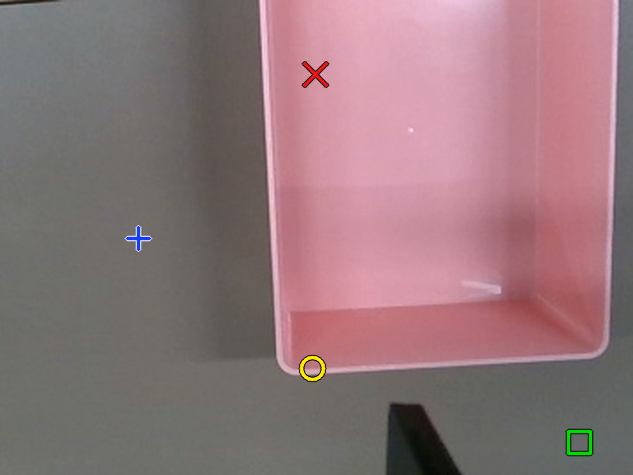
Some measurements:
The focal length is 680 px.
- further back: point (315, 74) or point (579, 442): point (579, 442)
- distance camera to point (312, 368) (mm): 501
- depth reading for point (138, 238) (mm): 566
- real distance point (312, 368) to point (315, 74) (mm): 229
